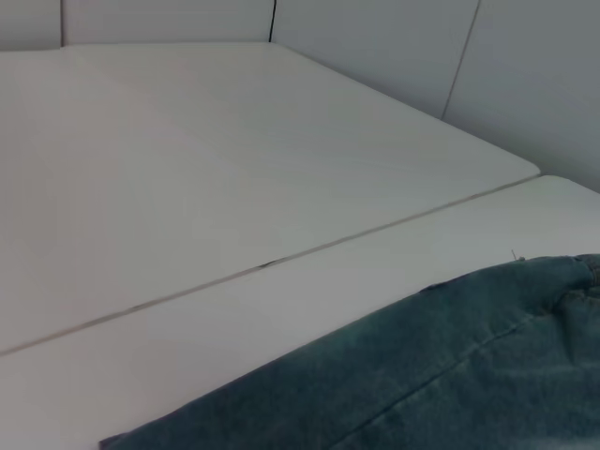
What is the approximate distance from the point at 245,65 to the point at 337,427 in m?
0.709

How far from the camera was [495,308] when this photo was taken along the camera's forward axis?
0.422 metres

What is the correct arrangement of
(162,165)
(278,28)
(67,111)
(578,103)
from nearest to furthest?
1. (162,165)
2. (67,111)
3. (578,103)
4. (278,28)

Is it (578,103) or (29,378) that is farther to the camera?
(578,103)

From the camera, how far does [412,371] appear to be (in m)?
0.360

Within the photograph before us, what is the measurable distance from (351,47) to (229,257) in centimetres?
58.8

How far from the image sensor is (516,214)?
603 millimetres

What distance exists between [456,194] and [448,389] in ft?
1.022

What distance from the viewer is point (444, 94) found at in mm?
833

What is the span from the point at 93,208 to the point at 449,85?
0.555m

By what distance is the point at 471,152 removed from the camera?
738mm

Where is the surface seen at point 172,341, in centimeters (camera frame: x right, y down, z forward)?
(-7.6, 7.1, 36.0)

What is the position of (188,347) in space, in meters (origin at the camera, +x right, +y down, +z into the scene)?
(-0.066, 0.074, 0.358)

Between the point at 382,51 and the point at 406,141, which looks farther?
the point at 382,51

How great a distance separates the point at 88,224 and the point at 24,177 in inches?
3.69

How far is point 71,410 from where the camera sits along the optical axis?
0.304 m

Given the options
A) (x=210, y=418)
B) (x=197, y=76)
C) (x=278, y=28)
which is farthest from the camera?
(x=278, y=28)

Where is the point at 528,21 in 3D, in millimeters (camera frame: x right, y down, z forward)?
(296, -262, 728)

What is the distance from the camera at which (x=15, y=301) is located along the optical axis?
14.56 inches

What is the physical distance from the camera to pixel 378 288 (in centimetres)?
44.6

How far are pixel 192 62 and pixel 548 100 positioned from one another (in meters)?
0.506

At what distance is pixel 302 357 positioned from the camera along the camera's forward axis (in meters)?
0.349

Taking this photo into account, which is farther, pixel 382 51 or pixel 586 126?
pixel 382 51
